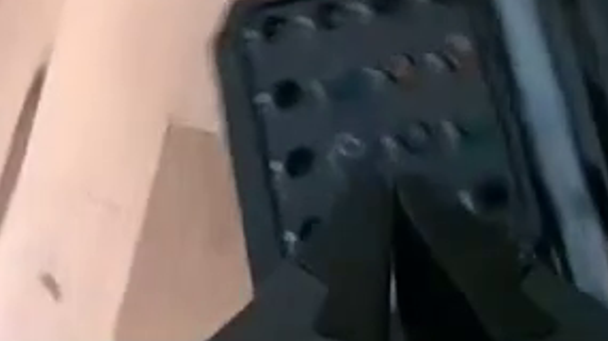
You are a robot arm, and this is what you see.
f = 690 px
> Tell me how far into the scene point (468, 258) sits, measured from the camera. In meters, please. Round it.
0.08 m
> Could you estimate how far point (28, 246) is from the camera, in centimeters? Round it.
21 cm
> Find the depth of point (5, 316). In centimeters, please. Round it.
21 cm
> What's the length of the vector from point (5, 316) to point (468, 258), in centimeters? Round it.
17 cm
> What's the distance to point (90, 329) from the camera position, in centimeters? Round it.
21 cm
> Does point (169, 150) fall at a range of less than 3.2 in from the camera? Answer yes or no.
no
